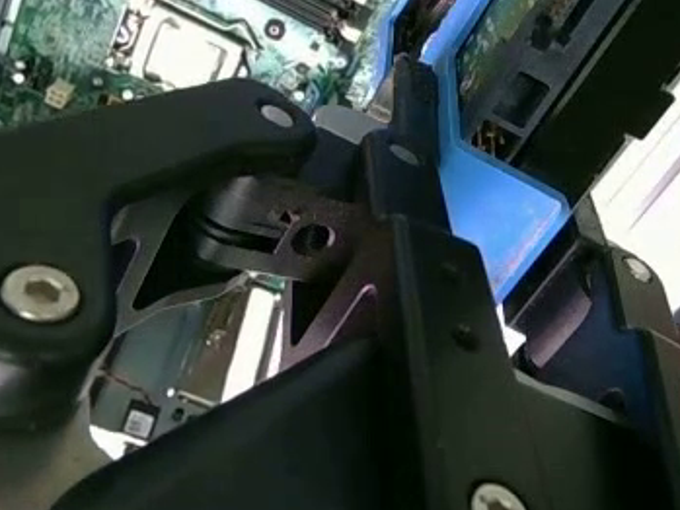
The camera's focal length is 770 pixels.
Which object lies further away from the lens, the spot at pixel (x=476, y=273) or the spot at pixel (x=236, y=446)?
(A) the spot at pixel (x=236, y=446)
(B) the spot at pixel (x=476, y=273)
Answer: B
Camera-to-spot at pixel (x=525, y=277) range?
(A) 503 mm
(B) 137 mm
(C) 263 mm
(D) 963 mm
Answer: B
So how far away from us is the spot at pixel (x=182, y=300) in this picture?
(A) 107 mm
(B) 67 mm
(C) 27 mm
(D) 42 mm
Answer: A
So how far is the spot at pixel (x=236, y=446) from the spot at pixel (x=579, y=187)?
(A) 86 mm
(B) 133 mm
Answer: A
Work out which of the spot at pixel (x=579, y=187) and the spot at pixel (x=653, y=361) is closer to the camera.
(A) the spot at pixel (x=579, y=187)
(B) the spot at pixel (x=653, y=361)
Answer: B
Give me the depth of the spot at pixel (x=221, y=485).
(A) 143 mm
(B) 65 mm
Answer: B
Can you measure the spot at pixel (x=653, y=361) to the spot at pixel (x=476, y=273)?
(A) 15 mm
(B) 8 mm
(C) 26 mm
Answer: C
